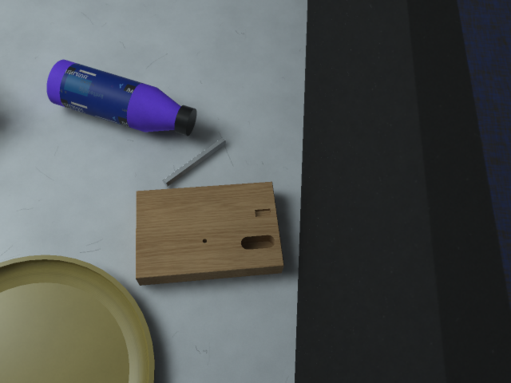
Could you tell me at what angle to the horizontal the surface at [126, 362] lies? 3 degrees
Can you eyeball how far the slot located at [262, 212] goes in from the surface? 4 millimetres
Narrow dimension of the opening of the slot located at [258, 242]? 13 millimetres
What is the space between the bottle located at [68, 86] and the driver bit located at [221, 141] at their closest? 22 millimetres
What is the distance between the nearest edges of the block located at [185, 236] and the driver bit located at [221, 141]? 13 millimetres
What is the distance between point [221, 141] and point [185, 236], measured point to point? 121 millimetres
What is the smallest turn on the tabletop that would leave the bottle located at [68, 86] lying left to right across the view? 18 degrees
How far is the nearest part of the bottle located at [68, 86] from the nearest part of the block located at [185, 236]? 62 millimetres
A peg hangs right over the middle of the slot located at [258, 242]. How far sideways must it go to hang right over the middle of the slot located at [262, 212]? 31 millimetres
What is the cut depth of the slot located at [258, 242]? 16 millimetres
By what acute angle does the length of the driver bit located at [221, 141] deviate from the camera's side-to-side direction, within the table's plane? 43 degrees
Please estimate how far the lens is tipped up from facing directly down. 27 degrees
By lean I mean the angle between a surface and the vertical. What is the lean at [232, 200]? 90 degrees
